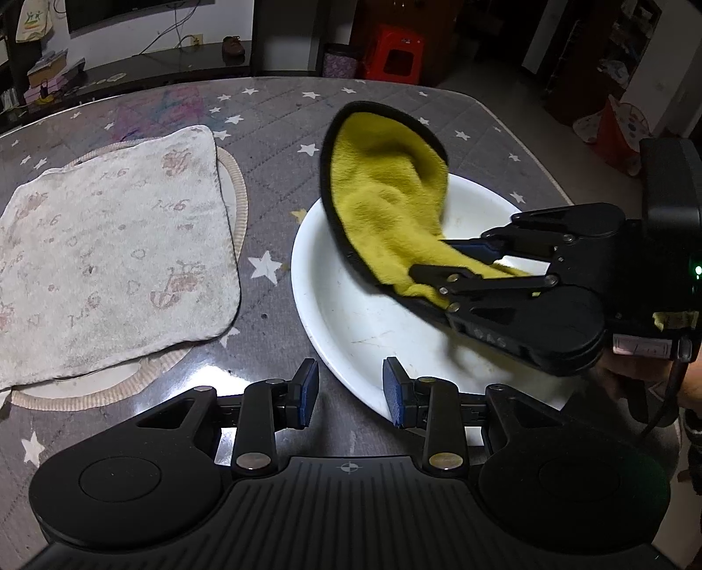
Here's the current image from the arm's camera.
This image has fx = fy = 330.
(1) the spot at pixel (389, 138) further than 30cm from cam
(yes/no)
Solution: No
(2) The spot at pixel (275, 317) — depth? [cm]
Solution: 21.7
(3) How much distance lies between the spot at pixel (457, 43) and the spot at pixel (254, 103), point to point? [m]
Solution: 3.967
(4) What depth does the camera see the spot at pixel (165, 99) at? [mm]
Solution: 371
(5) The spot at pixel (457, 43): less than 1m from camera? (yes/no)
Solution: No
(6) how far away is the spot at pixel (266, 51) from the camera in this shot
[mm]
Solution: 1632
